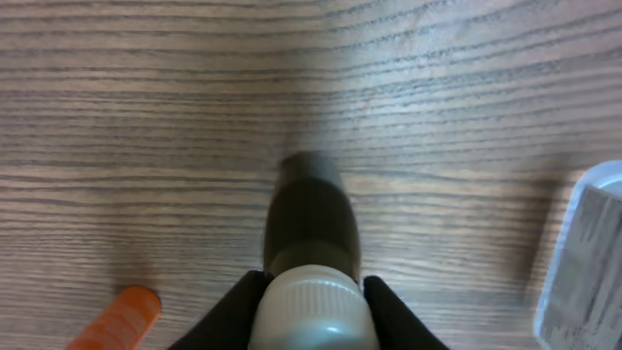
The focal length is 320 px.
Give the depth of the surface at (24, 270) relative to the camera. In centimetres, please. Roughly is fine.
Looks like 19 cm.
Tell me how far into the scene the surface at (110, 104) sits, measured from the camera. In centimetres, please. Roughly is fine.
16 cm, roughly.
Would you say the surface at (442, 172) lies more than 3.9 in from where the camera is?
Yes.
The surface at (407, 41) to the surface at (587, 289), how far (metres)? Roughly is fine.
~0.15 m
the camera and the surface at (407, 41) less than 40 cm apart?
Yes.
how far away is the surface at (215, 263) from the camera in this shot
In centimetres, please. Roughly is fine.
Somewhere near 18 cm.
